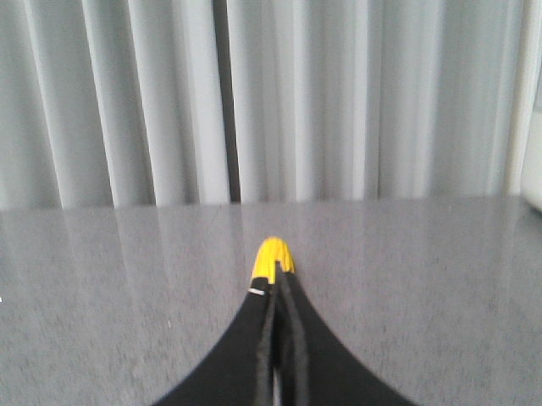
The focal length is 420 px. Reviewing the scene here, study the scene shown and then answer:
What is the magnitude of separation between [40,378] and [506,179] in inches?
31.55

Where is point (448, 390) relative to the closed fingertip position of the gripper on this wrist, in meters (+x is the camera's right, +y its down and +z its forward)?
(0.139, 0.124, 0.216)

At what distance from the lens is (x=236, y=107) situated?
0.787 meters

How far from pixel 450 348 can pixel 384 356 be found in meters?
0.061

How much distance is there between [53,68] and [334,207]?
0.581m

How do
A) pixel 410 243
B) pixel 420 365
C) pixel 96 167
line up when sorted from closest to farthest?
pixel 420 365 → pixel 410 243 → pixel 96 167

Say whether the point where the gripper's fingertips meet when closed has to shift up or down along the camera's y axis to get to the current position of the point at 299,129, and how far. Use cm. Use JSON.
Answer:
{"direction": "up", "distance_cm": 15.0}

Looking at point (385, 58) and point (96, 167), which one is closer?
point (385, 58)

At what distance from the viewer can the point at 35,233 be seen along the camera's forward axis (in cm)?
72.0

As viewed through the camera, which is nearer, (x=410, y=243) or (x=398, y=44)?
(x=410, y=243)

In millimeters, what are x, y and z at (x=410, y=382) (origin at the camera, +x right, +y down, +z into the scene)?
(116, 155, 343)

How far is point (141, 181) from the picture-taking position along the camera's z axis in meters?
0.861

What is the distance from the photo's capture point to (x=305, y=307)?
9.3 centimetres

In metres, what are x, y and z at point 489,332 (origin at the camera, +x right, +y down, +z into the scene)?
(0.210, 0.132, 0.398)

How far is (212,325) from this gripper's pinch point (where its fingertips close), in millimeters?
339

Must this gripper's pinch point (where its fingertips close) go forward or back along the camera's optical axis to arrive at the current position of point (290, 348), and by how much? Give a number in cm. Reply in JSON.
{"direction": "back", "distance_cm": 3.8}

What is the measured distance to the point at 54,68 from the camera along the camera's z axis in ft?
2.559

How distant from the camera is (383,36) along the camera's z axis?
2.406 feet

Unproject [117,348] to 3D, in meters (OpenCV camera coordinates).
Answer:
(-0.146, 0.150, 0.405)

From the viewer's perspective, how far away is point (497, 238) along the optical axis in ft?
1.980

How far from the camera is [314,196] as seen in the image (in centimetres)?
81.5

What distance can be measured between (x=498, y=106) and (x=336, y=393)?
2.679 ft

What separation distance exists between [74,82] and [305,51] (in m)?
0.437

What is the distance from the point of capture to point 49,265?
595mm

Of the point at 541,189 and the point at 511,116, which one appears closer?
the point at 541,189

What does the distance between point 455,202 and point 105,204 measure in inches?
27.25

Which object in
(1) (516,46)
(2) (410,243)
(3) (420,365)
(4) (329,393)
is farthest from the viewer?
(1) (516,46)
